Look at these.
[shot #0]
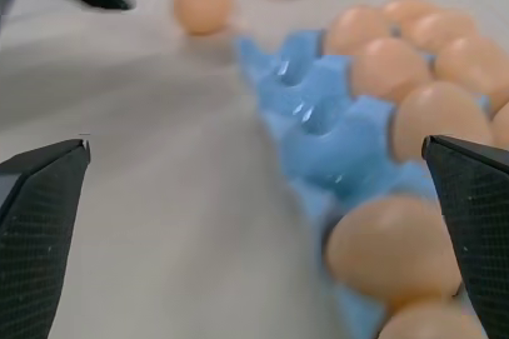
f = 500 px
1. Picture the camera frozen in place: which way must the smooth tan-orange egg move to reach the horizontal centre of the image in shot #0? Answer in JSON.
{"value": "left"}
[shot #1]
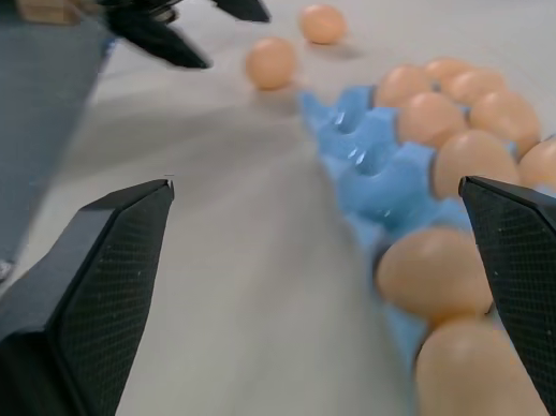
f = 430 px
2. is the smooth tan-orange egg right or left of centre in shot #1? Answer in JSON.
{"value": "right"}
